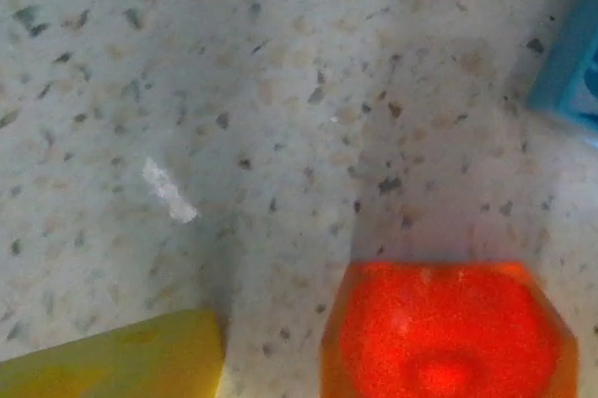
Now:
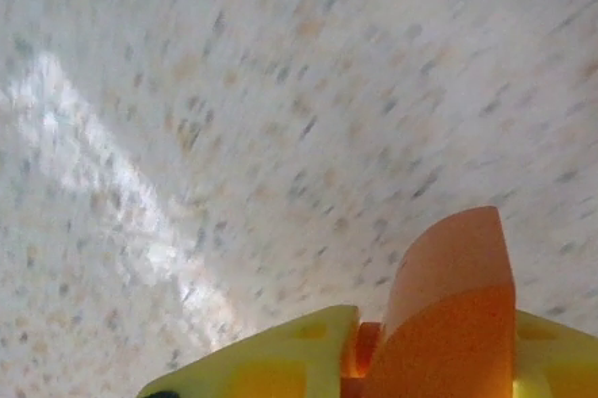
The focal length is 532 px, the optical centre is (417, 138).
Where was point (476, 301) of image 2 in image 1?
moved
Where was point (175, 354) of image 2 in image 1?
out of view
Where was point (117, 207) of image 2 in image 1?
out of view
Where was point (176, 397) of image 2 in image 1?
on the gripper
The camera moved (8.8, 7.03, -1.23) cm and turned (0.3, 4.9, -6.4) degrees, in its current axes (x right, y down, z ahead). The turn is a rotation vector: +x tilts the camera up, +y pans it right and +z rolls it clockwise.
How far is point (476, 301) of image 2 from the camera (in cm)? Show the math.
Same point in image 1: it moved, so can't triangulate
Depth ≈ 6.0 cm
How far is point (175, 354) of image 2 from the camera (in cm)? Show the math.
Same point in image 1: out of view, so can't triangulate
Depth ≈ 11.8 cm
